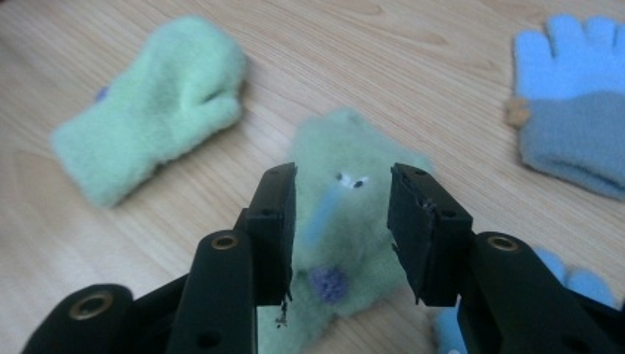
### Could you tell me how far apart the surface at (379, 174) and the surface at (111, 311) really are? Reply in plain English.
approx 9.3 centimetres

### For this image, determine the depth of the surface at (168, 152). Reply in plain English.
About 16.0 centimetres from the camera.

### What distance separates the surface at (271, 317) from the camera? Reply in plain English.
Its depth is about 12.0 centimetres.

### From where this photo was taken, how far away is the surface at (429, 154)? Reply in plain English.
Its depth is about 17.4 centimetres.

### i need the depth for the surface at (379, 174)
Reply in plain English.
I'd estimate 12.0 centimetres.

